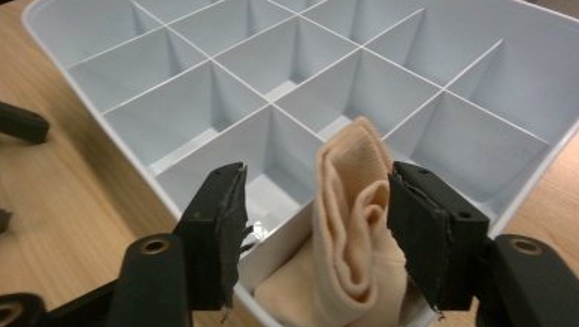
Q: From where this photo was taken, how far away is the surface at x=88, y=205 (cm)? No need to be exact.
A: Maybe 22 centimeters.
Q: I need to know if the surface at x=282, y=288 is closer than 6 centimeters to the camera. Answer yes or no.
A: No
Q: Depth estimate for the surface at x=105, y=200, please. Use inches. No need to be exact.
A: I'd say 9 inches.
